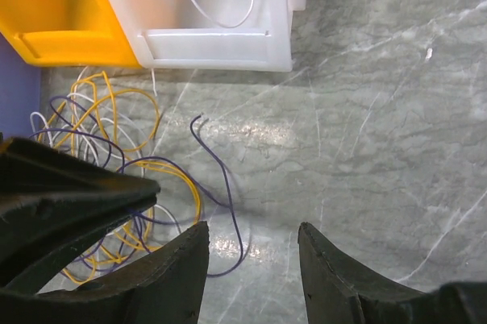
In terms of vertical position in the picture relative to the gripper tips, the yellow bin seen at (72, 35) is further up.
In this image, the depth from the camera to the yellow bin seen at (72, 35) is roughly 24.5 centimetres.
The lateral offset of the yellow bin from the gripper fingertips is 14.6 centimetres to the left.
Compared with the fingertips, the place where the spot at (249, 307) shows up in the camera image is lower.
